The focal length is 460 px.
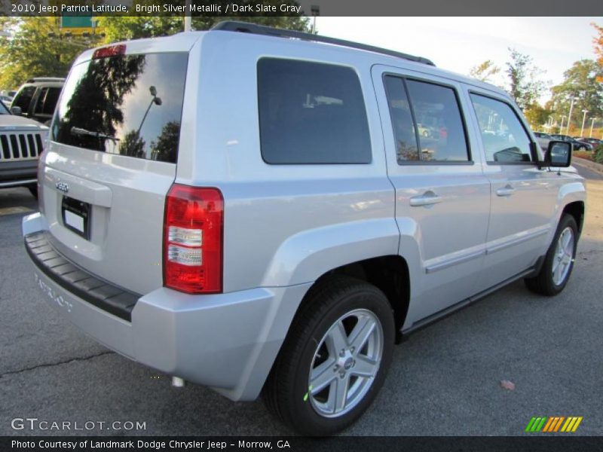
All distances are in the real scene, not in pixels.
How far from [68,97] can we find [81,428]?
185 centimetres

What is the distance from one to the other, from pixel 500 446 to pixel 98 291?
2.20 m

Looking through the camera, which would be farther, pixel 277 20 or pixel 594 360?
pixel 277 20

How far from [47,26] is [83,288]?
35468 millimetres

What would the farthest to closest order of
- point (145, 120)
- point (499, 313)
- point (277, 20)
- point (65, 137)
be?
point (277, 20), point (499, 313), point (65, 137), point (145, 120)

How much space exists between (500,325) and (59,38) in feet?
120

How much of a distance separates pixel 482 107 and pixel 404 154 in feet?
3.91

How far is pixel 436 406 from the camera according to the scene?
2742 millimetres

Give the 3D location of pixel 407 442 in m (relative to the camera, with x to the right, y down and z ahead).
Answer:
(0.56, 1.14, 2.43)

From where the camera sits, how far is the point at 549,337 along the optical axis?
3.76m

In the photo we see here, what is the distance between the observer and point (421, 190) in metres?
2.67

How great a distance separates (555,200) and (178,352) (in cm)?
373

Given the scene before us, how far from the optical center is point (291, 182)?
81.1 inches

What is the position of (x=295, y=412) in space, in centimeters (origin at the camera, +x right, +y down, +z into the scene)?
(-3, 89, 219)

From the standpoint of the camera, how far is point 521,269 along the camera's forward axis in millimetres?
4105

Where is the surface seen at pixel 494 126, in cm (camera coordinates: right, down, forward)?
(149, -77, 358)

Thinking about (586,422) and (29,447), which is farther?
(586,422)

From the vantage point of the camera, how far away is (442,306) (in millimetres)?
3125

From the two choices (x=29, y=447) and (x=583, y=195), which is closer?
(x=29, y=447)

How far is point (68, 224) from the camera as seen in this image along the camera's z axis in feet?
8.04

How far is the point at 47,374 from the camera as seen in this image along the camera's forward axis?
2.82 metres

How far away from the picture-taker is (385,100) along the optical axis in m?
2.56

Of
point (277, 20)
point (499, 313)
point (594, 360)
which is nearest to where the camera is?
point (594, 360)
